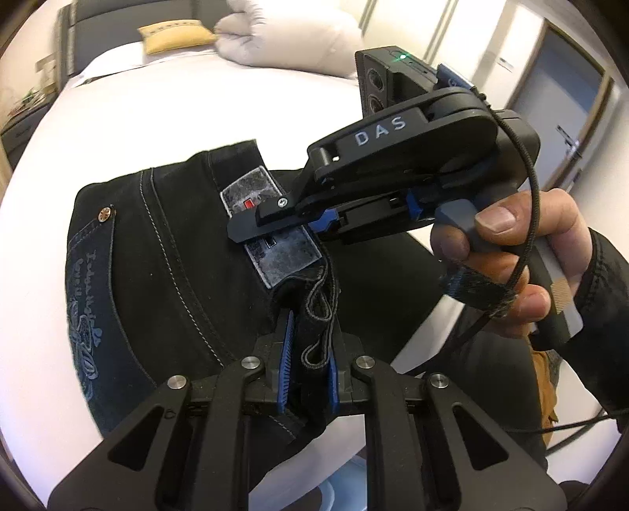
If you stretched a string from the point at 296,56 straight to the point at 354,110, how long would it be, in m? Somewhere around 0.335 meters.
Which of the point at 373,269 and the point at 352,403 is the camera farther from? My answer is the point at 373,269.
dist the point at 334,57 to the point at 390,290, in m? Just about 0.894 meters.
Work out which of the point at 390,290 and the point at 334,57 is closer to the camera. The point at 390,290, it seems.
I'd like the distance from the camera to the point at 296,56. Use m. Approximately 0.628 meters.
